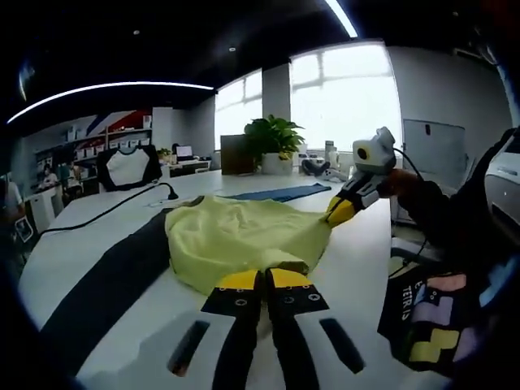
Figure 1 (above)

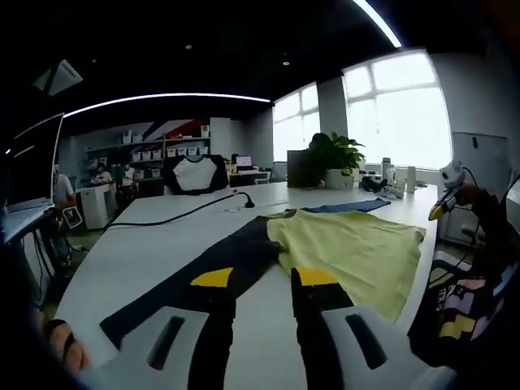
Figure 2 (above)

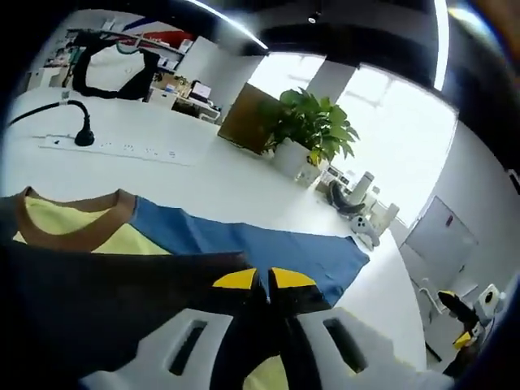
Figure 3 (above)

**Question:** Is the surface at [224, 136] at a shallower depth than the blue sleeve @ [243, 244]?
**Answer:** no

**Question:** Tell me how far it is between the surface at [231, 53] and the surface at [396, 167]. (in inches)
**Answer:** roughly 206.4 inches

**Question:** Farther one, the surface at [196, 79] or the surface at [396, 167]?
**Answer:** the surface at [196, 79]

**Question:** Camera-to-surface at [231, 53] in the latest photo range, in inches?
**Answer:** roughly 151.9 inches

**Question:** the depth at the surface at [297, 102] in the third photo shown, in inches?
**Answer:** roughly 22.8 inches

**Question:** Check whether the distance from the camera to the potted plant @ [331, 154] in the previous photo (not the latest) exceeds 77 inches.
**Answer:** no

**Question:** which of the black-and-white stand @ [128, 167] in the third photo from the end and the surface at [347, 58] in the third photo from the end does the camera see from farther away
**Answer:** the surface at [347, 58] in the third photo from the end

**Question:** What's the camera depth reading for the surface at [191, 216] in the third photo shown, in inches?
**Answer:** roughly 6.6 inches

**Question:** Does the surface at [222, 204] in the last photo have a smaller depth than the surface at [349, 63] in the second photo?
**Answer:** yes

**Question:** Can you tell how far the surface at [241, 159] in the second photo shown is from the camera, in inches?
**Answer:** roughly 142.8 inches

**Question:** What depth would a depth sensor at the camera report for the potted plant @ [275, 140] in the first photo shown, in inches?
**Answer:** roughly 37.3 inches

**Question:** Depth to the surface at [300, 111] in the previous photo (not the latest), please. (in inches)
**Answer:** roughly 139.1 inches

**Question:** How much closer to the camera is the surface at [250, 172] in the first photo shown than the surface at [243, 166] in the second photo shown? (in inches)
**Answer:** 98.9 inches

